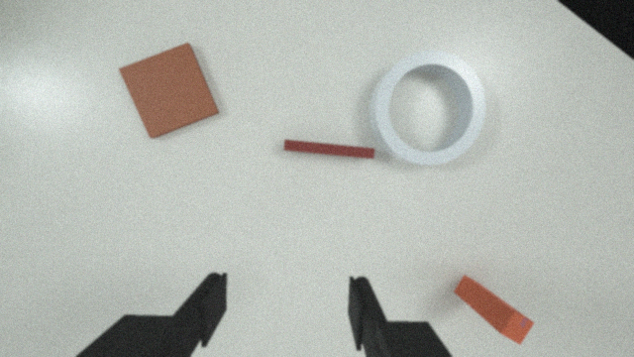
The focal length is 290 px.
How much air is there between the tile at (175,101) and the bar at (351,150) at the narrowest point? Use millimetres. Approx. 64 mm.
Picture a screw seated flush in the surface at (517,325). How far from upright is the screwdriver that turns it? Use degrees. Approx. 0°.
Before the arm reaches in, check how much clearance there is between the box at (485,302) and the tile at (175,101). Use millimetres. Approx. 287 mm.
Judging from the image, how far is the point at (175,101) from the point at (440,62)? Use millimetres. Approx. 233 mm.
